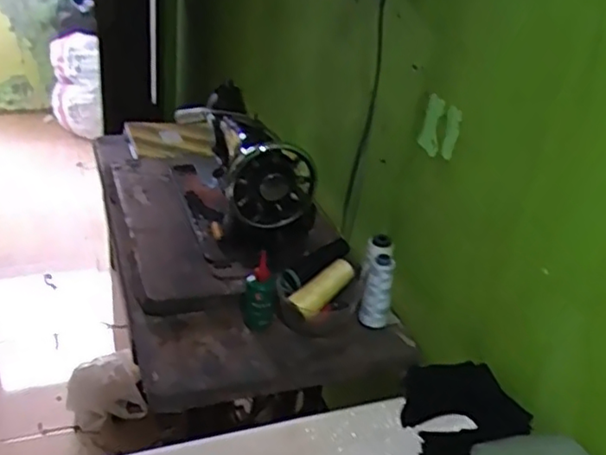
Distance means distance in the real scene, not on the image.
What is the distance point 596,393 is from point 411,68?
22.43 inches

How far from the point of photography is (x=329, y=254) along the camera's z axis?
3.259ft

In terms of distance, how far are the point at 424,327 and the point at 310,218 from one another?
0.256m

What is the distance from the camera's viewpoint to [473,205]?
911mm

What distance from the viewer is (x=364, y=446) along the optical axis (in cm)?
76.5

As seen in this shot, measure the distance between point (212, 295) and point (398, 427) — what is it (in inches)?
14.12

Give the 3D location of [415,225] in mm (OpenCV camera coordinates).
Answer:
(182, -3, 1053)

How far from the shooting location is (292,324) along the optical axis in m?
0.944

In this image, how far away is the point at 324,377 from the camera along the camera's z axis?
0.921m

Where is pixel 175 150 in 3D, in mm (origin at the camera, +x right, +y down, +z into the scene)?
(-291, -175, 1491)

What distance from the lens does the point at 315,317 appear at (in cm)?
94.5

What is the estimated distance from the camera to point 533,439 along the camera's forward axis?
0.731m

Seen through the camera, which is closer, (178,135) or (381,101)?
(381,101)

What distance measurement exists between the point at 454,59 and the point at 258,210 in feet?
1.209

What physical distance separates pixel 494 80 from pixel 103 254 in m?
2.047

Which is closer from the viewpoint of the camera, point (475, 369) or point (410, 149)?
point (475, 369)

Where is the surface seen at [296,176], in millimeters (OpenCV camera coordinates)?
(-11, -79, 1012)

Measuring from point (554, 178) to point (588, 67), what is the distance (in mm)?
133

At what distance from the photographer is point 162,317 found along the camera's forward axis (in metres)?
0.982

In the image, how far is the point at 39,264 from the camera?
2.572 meters

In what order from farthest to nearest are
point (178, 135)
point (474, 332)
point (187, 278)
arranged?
point (178, 135), point (187, 278), point (474, 332)

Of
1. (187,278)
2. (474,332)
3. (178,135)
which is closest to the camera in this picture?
(474,332)

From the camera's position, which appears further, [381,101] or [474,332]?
[381,101]
